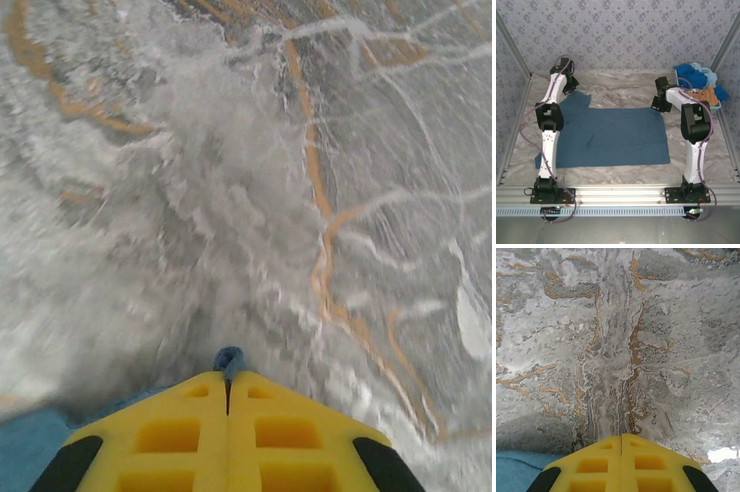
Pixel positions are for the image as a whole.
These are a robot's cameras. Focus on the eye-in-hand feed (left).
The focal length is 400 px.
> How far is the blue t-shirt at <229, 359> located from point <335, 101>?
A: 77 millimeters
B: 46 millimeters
A
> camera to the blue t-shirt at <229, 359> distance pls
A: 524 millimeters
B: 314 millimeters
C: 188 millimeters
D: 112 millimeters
D
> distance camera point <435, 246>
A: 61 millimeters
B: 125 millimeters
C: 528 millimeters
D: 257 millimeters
B
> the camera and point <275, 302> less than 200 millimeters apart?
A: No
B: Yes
B
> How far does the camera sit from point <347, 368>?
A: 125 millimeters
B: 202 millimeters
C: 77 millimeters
A
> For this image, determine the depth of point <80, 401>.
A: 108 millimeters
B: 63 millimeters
A
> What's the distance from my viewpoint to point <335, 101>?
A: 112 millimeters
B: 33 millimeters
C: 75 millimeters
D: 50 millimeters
A
